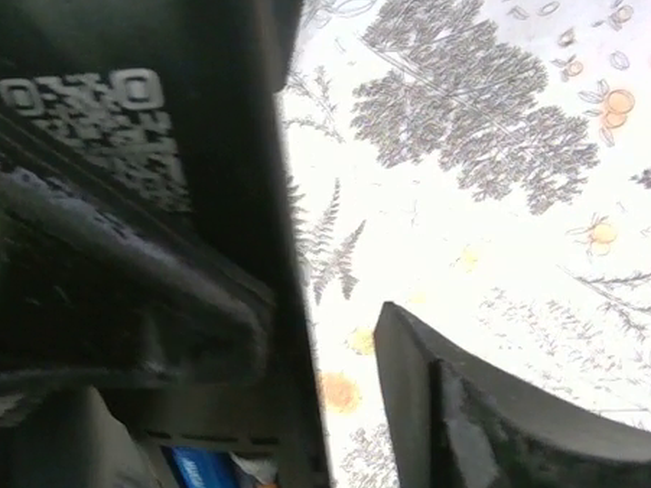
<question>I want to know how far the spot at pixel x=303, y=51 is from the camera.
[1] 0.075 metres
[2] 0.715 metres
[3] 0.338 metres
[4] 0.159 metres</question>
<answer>[3]</answer>
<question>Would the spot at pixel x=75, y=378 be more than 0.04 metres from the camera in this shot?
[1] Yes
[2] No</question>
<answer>[1]</answer>
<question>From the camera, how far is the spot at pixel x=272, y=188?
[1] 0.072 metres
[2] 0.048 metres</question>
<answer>[1]</answer>
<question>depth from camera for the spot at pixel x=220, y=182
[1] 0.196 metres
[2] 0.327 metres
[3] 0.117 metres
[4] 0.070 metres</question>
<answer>[4]</answer>
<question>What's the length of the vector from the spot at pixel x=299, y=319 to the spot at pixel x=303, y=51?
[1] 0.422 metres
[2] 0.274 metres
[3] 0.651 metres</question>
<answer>[2]</answer>
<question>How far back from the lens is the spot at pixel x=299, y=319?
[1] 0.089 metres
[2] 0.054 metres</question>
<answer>[1]</answer>
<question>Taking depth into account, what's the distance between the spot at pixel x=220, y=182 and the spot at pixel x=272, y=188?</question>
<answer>0.006 metres</answer>
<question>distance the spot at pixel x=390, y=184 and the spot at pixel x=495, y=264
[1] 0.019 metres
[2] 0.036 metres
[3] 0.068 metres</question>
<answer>[3]</answer>
